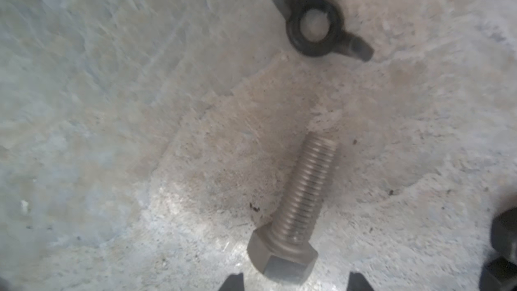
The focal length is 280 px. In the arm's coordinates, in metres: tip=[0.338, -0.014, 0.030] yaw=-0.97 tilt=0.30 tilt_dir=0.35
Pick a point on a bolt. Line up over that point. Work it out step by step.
Bolt: at (283, 256)
Where the gripper would land: (292, 260)
Gap right in the image ≈ -0.002 m
Gap up in the image ≈ 0.002 m
Image right, in the arm's axes = (cos(yaw), sin(yaw)) = (cos(-0.97), sin(-0.97)) = (0.565, -0.825)
Image up, in the arm's axes = (-sin(yaw), cos(yaw)) = (0.825, 0.565)
Move = gap right · image right + gap up · image up = -0.002 · (0.565, -0.825) + 0.002 · (0.825, 0.565) = (0.001, 0.003) m
Goal = tip + move = (0.338, -0.014) + (0.001, 0.003) = (0.339, -0.011) m
Distance to move = √(0.001² + 0.003²) = 0.003 m
Already lined up (within 0.02 m)? 0.003 < 0.02, so yes
